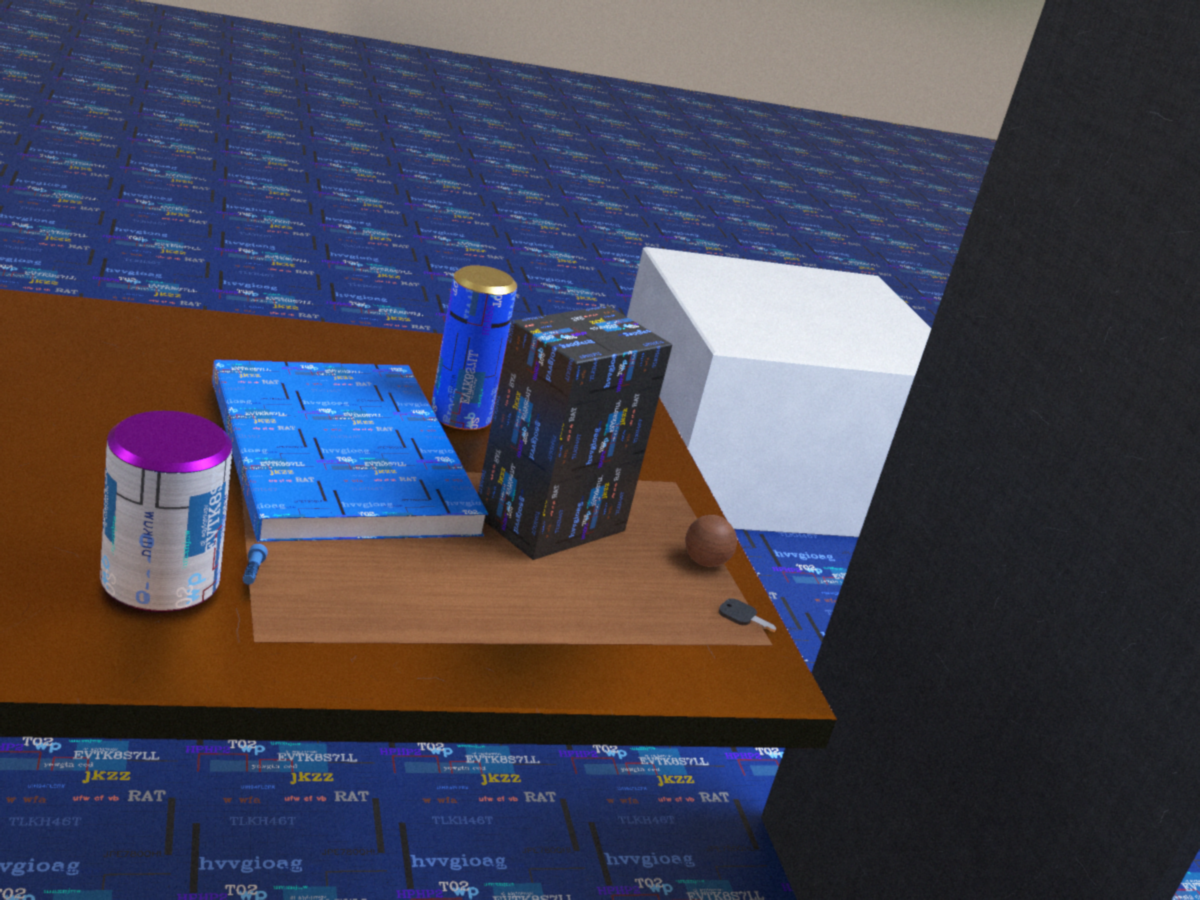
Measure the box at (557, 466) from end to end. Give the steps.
True size ≈ 19.4 cm
Edge pixels: (534, 559), (598, 307)
Apparent size = sqrt((598 - 534)^2 + (559 - 307)^2) = 260 px
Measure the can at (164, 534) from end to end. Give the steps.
True size ≈ 12.6 cm
Edge pixels: (161, 611), (171, 411)
Apparent size = sqrt((171 - 161)^2 + (611 - 411)^2) = 200 px
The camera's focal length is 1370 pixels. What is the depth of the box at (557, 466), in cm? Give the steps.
Depth = focal length * true size / apparent size = 1370 * 19.4 / 260 = 102.2 cm
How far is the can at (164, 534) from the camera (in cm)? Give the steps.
Depth = focal length * true size / apparent size = 1370 * 12.6 / 200 = 86.3 cm
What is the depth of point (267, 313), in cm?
284.7
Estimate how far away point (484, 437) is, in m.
1.168
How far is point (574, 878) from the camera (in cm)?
163.1
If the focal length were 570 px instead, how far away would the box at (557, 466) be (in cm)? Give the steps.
Depth = focal length * true size / apparent size = 570 * 19.4 / 260 = 42.5 cm
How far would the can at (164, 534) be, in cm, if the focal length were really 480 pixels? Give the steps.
Depth = focal length * true size / apparent size = 480 * 12.6 / 200 = 30.2 cm
